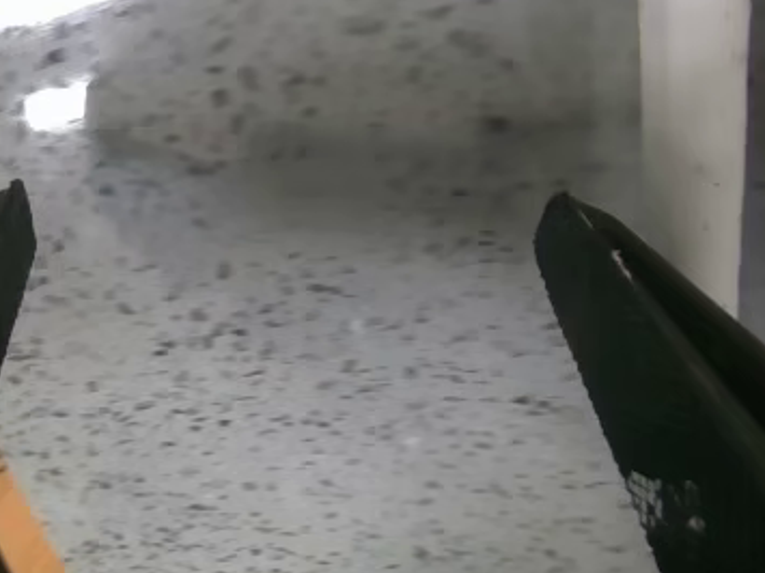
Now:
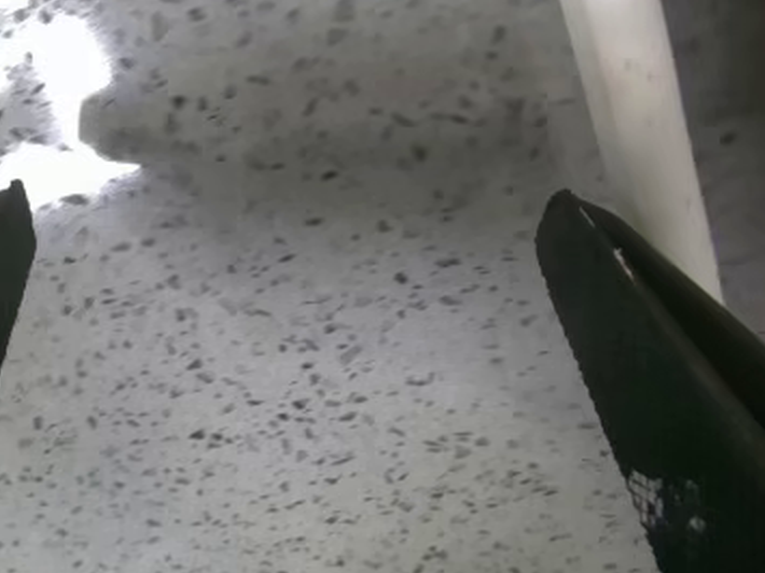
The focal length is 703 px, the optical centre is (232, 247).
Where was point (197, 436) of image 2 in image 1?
[522, 401]
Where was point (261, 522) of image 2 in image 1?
[552, 498]
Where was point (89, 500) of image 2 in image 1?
[372, 453]
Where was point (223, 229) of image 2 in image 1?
[654, 180]
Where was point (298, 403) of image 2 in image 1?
hidden
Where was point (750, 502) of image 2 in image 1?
on the gripper
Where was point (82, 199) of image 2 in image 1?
[505, 124]
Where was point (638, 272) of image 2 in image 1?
on the gripper
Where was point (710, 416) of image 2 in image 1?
on the gripper
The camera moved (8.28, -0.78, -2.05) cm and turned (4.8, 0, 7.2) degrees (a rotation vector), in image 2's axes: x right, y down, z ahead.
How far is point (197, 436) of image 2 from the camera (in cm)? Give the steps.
Match in image 1: (522, 401)
Lens distortion: small
Without the rotation = (522, 401) rotated by (-4.8, 0, -7.2) degrees = (549, 425)
Shift in x = 549 - 197 = 352 px
Pixels from centre = 549 - 232 = 317 px
Depth = (focal length × move right - pixels from centre × move ahead) / shift = (703 × 8.28 - 317 × (-2.05)) / 352 = (5820.84 - (-649.85)) / 352 = 6470.69 / 352 = 18.4 cm
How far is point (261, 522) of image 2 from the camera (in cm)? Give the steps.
Match in image 1: (552, 498)
Lens distortion: small
Without the rotation = (552, 498) rotated by (-4.8, 0, -7.2) degrees = (596, 522)
Shift in x = 596 - 261 = 335 px
Pixels from centre = 596 - 232 = 364 px
Depth = (focal length × move right - pixels from centre × move ahead) / shift = (703 × 8.28 - 364 × (-2.05)) / 335 = (5820.84 - (-746.2)) / 335 = 6567.04 / 335 = 19.6 cm
